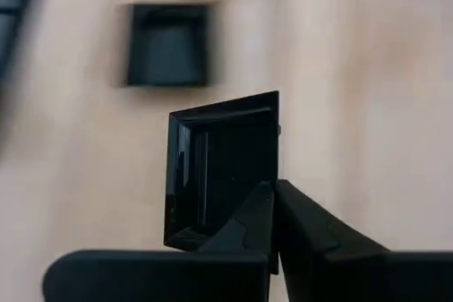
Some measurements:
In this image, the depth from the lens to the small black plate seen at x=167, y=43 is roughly 190 mm.
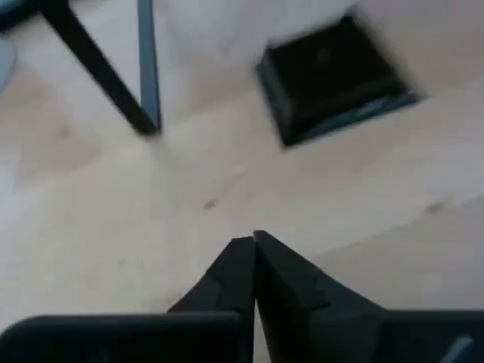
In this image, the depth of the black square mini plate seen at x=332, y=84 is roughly 154 mm.
